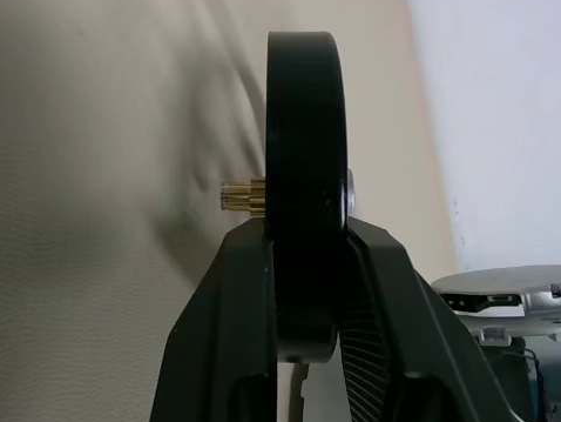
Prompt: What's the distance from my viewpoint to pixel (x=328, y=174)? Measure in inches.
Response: Close to 3.2in.

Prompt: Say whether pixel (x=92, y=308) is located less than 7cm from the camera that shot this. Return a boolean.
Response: False

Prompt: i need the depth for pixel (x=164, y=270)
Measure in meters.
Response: 0.112m from the camera.

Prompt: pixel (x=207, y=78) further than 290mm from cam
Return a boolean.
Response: False

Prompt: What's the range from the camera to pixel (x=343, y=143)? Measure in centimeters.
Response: Roughly 8.4cm from the viewpoint.

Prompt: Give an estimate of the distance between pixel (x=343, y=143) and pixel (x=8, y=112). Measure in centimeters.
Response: Close to 6.1cm.

